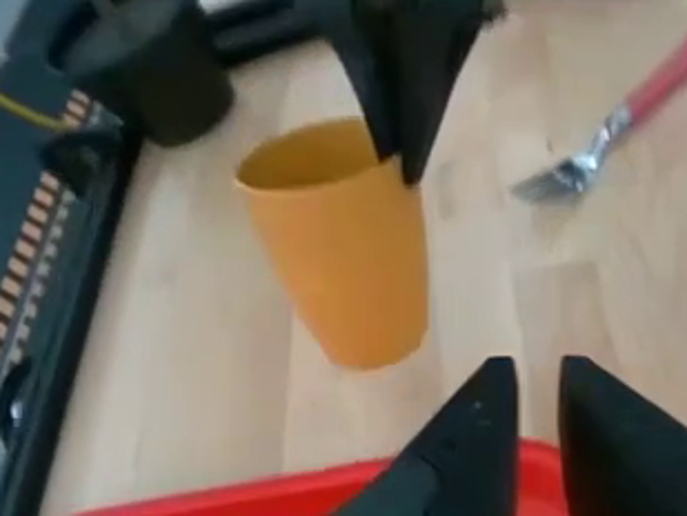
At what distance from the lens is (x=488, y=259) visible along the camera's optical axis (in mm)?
418

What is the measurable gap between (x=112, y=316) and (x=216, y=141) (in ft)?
0.528

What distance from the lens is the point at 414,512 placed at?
6.1cm

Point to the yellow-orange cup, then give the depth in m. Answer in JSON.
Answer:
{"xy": [339, 247], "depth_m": 0.291}

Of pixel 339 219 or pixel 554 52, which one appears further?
pixel 554 52

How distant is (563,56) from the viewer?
19.22 inches

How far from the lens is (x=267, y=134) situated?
1.886 feet

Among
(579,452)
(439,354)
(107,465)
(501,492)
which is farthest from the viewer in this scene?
(107,465)

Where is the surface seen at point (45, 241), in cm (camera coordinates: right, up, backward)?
(-79.5, 4.3, -213.2)

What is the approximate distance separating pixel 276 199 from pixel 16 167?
2.364 metres

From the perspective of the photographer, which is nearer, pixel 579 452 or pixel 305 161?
pixel 579 452

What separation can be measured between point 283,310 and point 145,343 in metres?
0.100

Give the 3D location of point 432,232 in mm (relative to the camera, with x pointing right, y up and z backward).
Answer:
(57, 16, -449)

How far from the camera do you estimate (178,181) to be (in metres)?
0.587

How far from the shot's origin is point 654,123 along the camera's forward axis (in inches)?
16.58

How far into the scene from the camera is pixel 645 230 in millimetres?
381

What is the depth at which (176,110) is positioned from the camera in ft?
1.916

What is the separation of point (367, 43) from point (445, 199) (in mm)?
204
